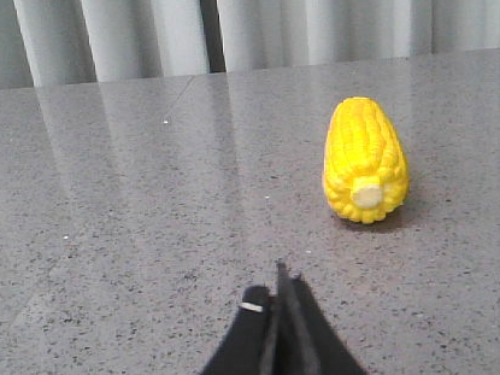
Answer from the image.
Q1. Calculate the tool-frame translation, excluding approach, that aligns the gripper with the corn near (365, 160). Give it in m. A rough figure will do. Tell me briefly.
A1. Move 0.05 metres to the right and 0.04 metres down.

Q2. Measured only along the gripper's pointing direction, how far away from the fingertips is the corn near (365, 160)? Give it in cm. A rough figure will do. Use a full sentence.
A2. Only counting the approach direction, the corn near (365, 160) is forward of the fingertip plane by 22 centimetres.

